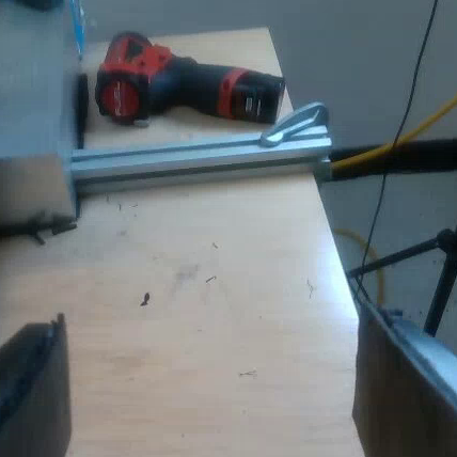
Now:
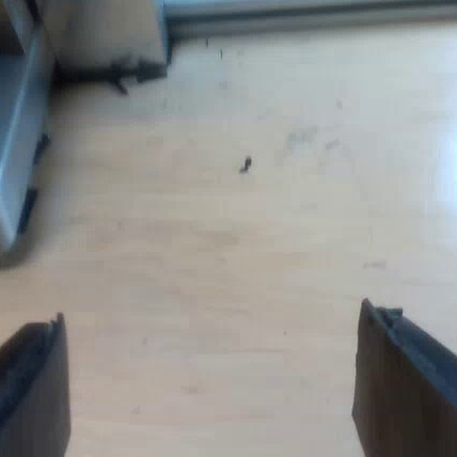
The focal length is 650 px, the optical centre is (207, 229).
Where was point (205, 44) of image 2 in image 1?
[106, 199]
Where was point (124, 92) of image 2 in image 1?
[41, 243]
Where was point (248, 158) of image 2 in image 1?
[146, 294]
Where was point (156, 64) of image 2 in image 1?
[67, 218]
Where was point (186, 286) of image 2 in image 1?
[103, 404]
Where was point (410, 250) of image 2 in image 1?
[273, 360]
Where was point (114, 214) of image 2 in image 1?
hidden
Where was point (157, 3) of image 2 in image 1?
[66, 170]
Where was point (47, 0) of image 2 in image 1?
out of view
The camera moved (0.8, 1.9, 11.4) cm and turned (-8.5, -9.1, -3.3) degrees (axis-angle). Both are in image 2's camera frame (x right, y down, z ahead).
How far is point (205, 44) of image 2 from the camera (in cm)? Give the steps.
Match in image 1: (106, 199)
Lens distortion: small
Corrected for the turn = (106, 199) rotated by (8.5, 9.1, 3.3) degrees = (214, 99)
Disparity in y = 99 - 44 = 55 px
Pixels from centre = 99 - 229 = -130 px
Depth = (focal length * move down - pixels from centre * move ahead) / disparity = (650 * 1.9 - (-130) * 11.4) / 55 = (1235 - (-1482)) / 55 = 2717 / 55 = 49.4 cm
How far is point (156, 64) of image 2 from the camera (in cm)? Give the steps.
Match in image 1: (67, 218)
Lens distortion: small
Corrected for the turn = (67, 218) rotated by (8.5, 9.1, 3.3) degrees = (175, 117)
Disparity in y = 117 - 64 = 53 px
Pixels from centre = 117 - 229 = -112 px
Depth = (focal length * move down - pixels from centre * move ahead) / disparity = (650 * 1.9 - (-112) * 11.4) / 53 = (1235 - (-1276.8)) / 53 = 2511.8 / 53 = 47.4 cm
